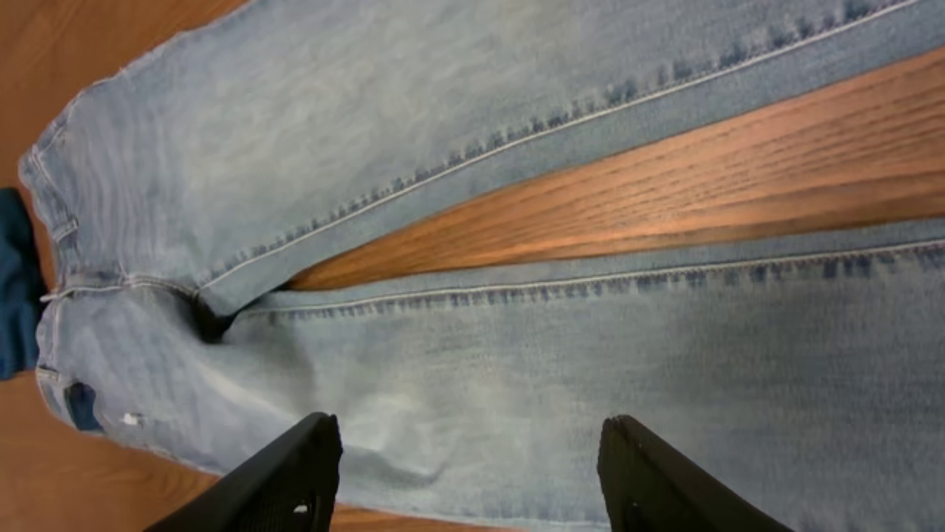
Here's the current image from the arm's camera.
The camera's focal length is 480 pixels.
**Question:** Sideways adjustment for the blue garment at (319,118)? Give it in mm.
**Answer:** Left: 112 mm.

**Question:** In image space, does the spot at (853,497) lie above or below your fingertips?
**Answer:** Below.

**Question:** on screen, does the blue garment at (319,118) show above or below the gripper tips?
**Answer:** Above.

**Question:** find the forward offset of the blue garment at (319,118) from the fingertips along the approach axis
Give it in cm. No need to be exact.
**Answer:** About 29 cm.

